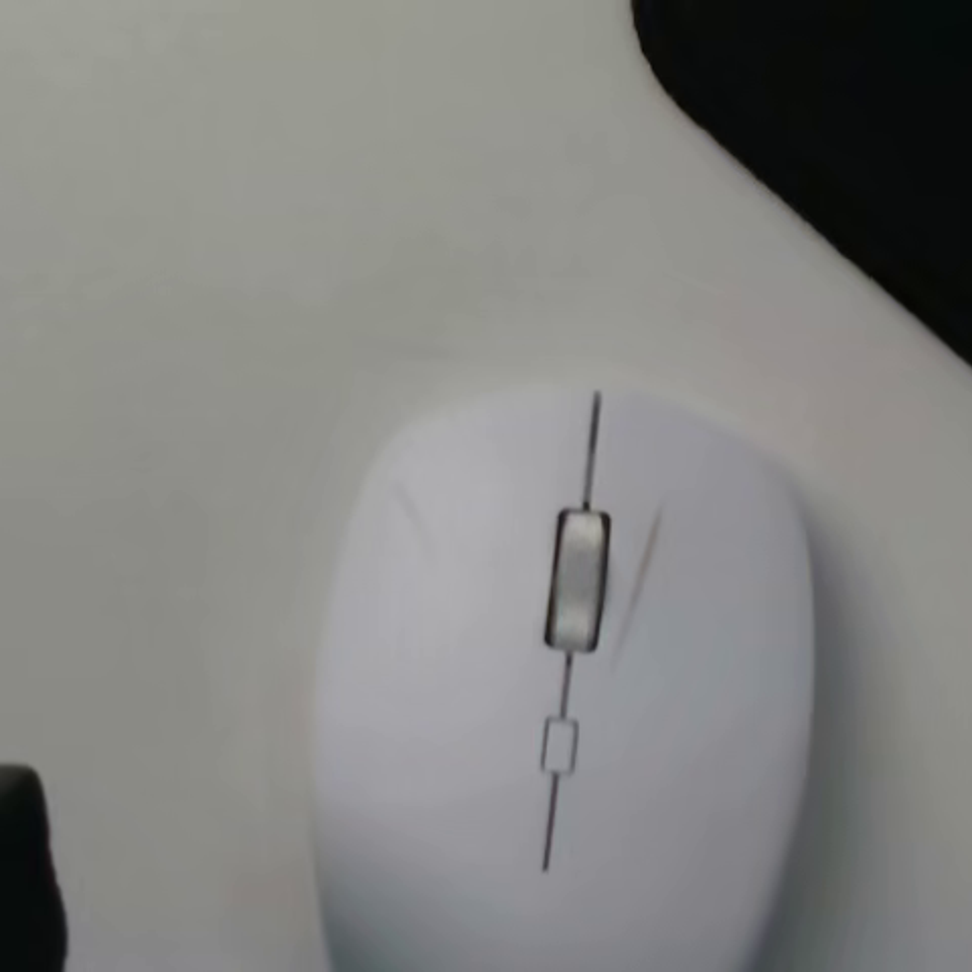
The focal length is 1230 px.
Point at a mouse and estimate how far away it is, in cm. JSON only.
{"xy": [565, 673], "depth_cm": 14.9}
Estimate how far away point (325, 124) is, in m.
0.160
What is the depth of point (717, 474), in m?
0.154
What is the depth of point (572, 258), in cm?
16.2
